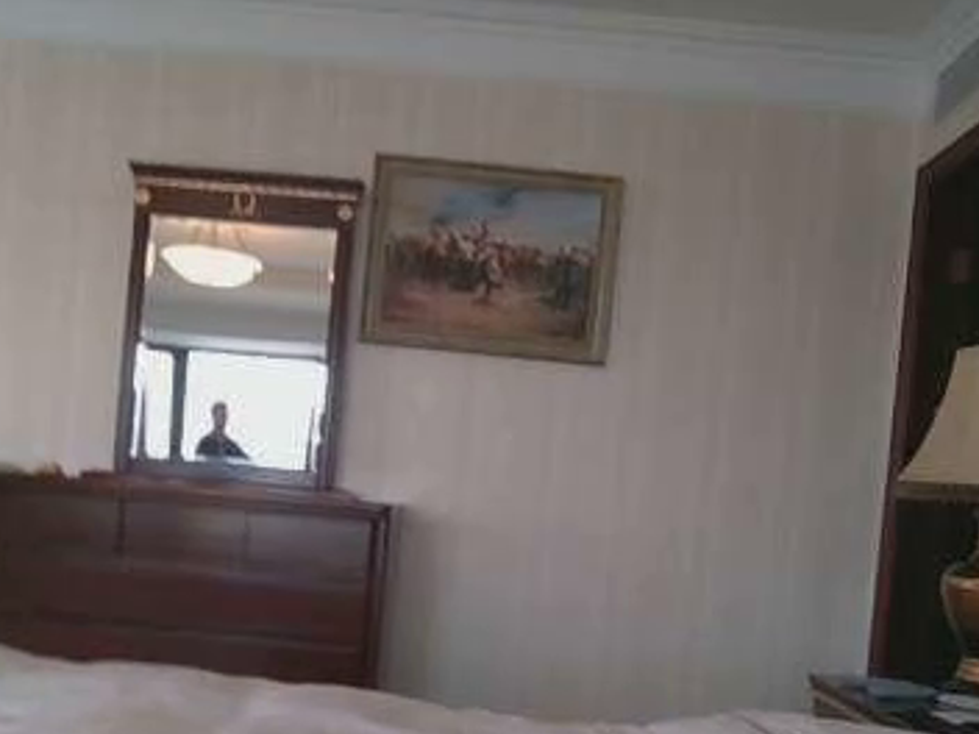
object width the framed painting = 79 cm
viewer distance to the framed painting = 354 cm
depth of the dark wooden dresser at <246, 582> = 309 cm
